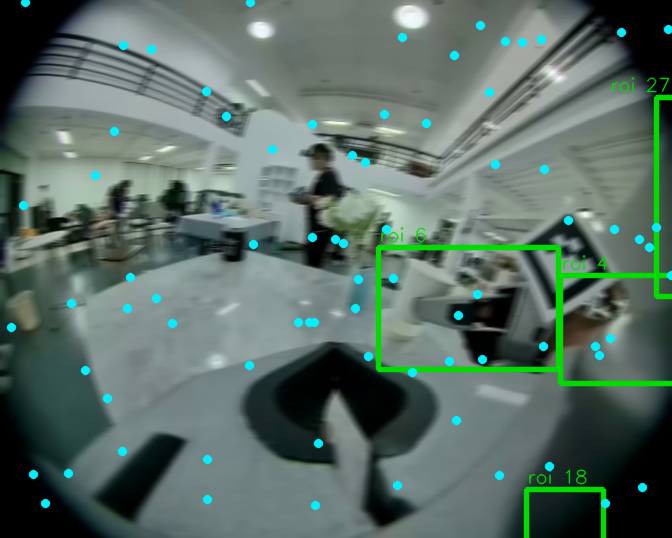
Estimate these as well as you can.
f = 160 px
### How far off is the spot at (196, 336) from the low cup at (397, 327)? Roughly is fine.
Roughly 33 centimetres.

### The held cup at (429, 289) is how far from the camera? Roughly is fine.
Its depth is about 17 centimetres.

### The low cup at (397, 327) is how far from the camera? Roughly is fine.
Roughly 22 centimetres from the viewpoint.

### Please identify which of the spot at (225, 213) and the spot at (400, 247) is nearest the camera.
The spot at (225, 213), it seems.

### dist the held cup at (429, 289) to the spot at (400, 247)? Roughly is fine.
Around 543 centimetres.

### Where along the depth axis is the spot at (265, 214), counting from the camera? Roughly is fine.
323 centimetres, roughly.

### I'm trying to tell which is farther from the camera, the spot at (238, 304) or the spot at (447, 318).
The spot at (238, 304) is the more distant one.

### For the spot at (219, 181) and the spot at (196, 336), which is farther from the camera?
the spot at (219, 181)

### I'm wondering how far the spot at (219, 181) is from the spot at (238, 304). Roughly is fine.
I get 540 centimetres.

